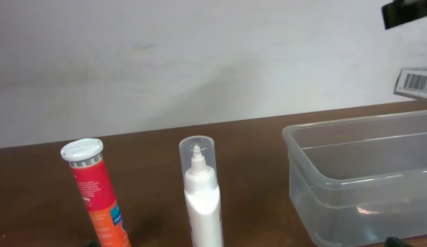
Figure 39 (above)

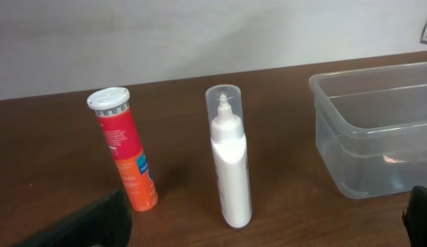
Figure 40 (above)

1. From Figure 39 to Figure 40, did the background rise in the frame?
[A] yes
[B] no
A
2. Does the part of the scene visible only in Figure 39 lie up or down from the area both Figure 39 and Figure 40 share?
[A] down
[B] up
B
